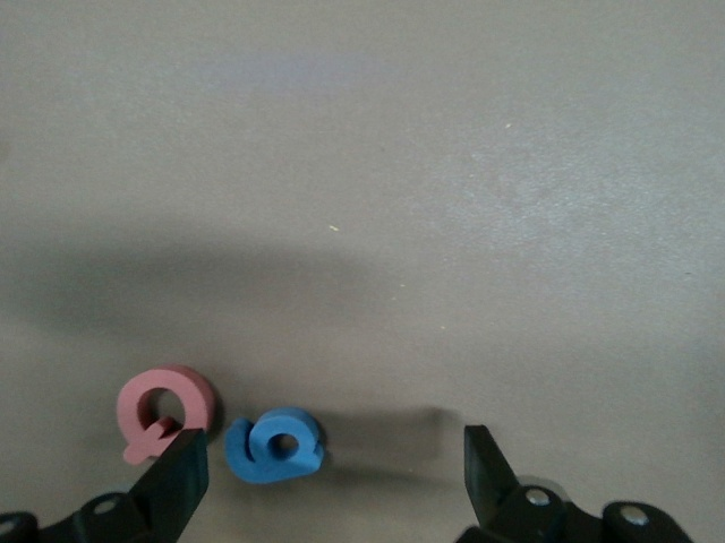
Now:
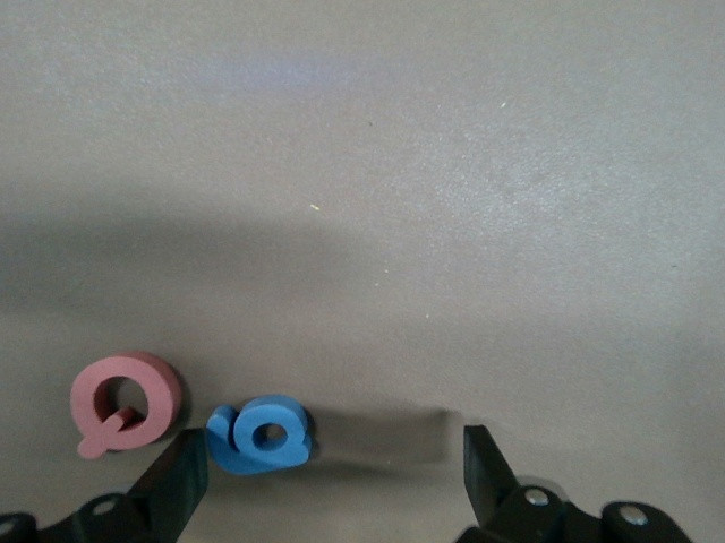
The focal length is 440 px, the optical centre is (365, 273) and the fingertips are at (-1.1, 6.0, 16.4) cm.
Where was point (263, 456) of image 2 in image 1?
[277, 465]
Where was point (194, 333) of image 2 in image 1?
[226, 347]
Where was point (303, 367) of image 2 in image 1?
[326, 377]
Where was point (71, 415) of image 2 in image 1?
[117, 424]
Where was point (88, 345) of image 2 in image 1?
[132, 359]
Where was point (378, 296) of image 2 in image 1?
[396, 310]
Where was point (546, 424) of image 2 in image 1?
[565, 433]
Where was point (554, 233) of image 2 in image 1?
[564, 245]
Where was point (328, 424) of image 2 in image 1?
[341, 434]
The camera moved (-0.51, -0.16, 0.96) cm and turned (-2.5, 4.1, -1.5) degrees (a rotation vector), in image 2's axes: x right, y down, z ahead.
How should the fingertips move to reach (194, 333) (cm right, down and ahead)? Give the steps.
Match in image 1: (226, 347)
Lens distortion: small
Without the rotation = (226, 347) rotated by (2.5, -4.1, 1.5) degrees = (190, 325)
Parallax in y = 325 - 333 = -8 px, too small to triangulate
Depth by eye: about 14.8 cm
Right of the camera = (x - centre x) * depth / focal length = (194 - 365) * 14.8 / 440 = -5.8 cm
Down from the camera = (y - centre y) * depth / focal length = (333 - 273) * 14.8 / 440 = 2.0 cm
From the fingertips = (right, down, depth) - fingertips = (-5.8, 2.0, 14.8) - (-1.1, 6.0, 16.4) = (-4.7, -4.0, -1.6) cm
If I closed now, would that point be between the fingertips? no
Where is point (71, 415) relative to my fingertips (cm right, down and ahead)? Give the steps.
Match in image 1: (117, 424)
Lens distortion: small
Without the rotation = (117, 424) rotated by (2.5, -4.1, 1.5) degrees = (74, 402)
Parallax in y = 402 - 415 = -13 px
Pixels from centre = 402 - 273 = 129 px
Depth = (focal length * move down - pixels from centre * move ahead) / parallax = (440 * (-0.16) - 129 * 0.96) / (-13) = (-70.4 - 123.84) / (-13) = -194.24 / (-13) = 14.9 cm
Right of the camera: about -10.1 cm
Down from the camera: about 4.9 cm
From the fingertips = (right, down, depth) - fingertips = (-10.1, 4.9, 14.9) - (-1.1, 6.0, 16.4) = (-9.0, -1.1, -1.5) cm
If I closed now, would that point be between the fingertips? no
